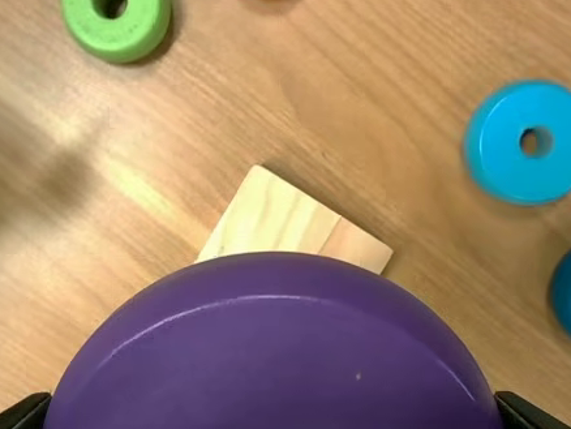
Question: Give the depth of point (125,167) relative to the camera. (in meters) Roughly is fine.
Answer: 0.27m.

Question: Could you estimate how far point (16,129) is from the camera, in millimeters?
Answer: 270mm.

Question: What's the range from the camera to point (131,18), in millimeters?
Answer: 247mm.

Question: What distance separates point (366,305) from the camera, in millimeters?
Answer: 72mm.

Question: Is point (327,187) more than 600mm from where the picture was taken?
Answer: No.

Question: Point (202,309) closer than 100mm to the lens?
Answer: Yes.

